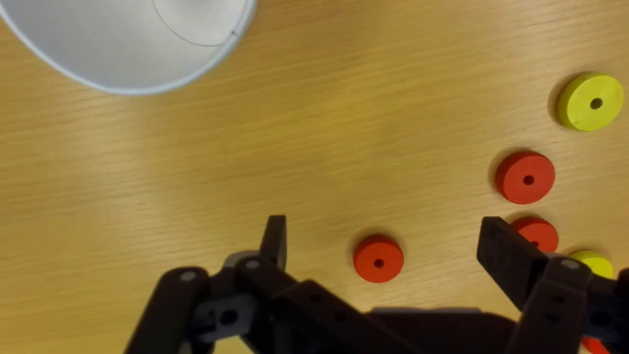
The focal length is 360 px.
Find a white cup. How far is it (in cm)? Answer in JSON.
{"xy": [123, 74], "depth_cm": 13.6}
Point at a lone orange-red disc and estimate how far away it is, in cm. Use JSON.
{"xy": [378, 260], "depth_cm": 27.1}
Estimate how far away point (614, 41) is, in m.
0.23
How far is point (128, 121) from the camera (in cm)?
23.5
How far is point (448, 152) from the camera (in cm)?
24.8
